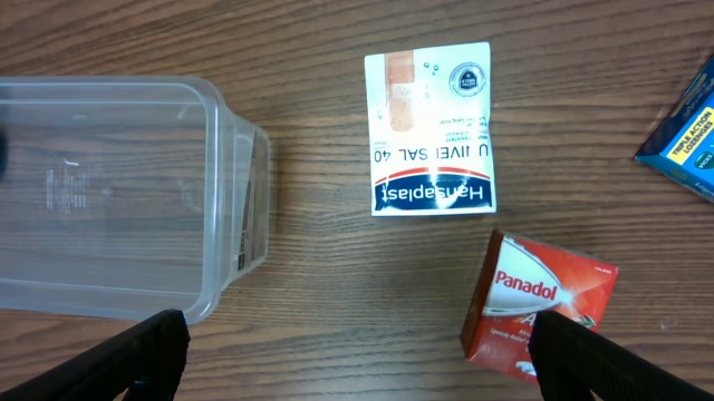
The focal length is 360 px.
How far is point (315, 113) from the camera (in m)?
0.280
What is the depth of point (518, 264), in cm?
22.9
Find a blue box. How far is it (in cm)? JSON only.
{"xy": [677, 148], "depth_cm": 21.1}
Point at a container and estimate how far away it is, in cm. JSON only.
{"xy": [135, 160], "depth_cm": 30.8}
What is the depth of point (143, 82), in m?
0.203
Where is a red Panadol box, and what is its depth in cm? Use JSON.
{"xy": [539, 277], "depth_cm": 22.7}
